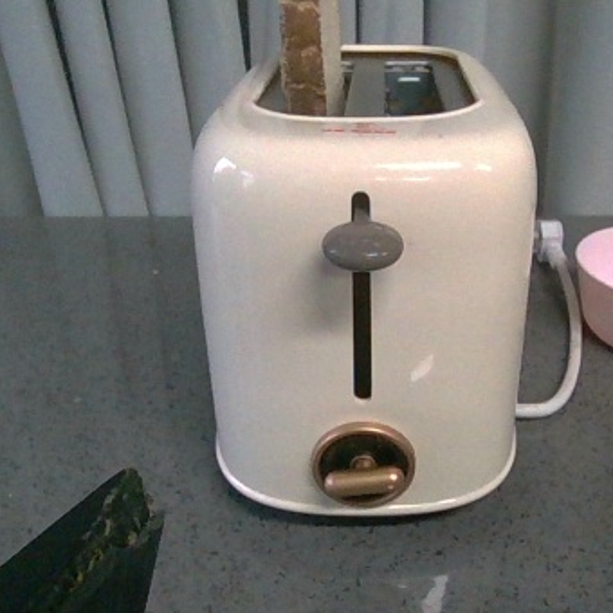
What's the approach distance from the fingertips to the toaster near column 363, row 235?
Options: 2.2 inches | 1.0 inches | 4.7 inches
4.7 inches
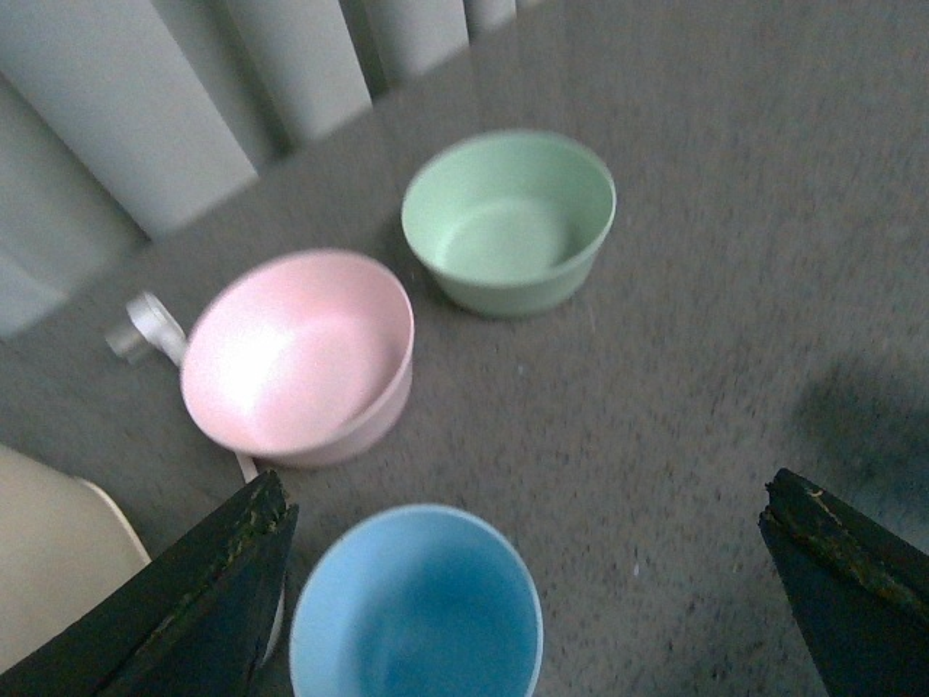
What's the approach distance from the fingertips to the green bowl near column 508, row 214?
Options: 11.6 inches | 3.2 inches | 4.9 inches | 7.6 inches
11.6 inches
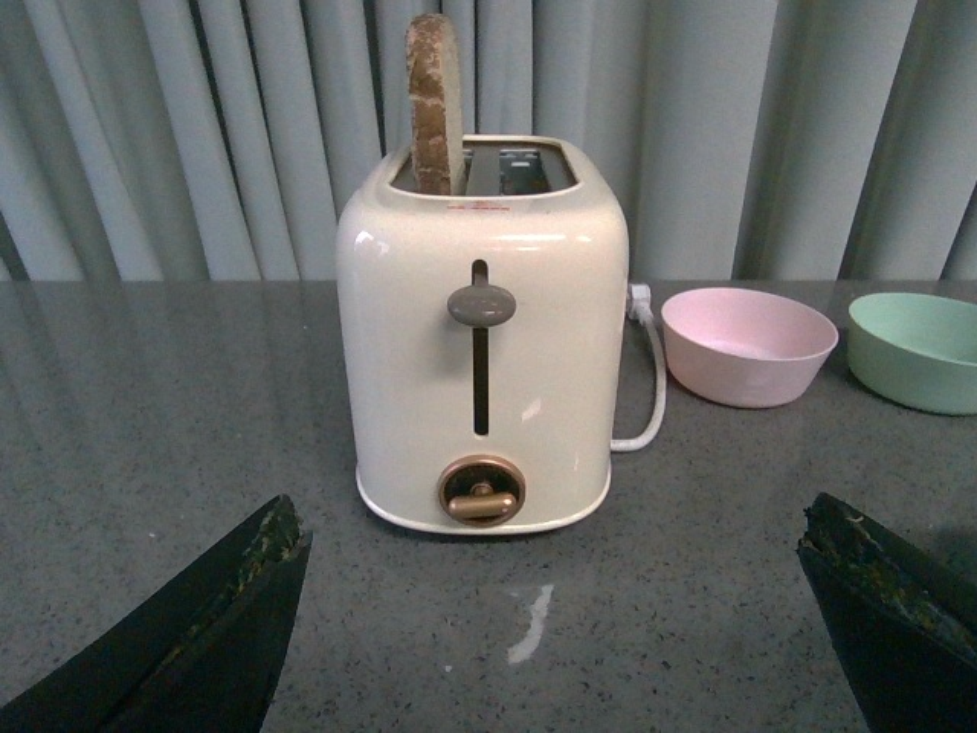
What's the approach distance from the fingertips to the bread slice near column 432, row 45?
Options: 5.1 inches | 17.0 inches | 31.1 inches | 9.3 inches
9.3 inches
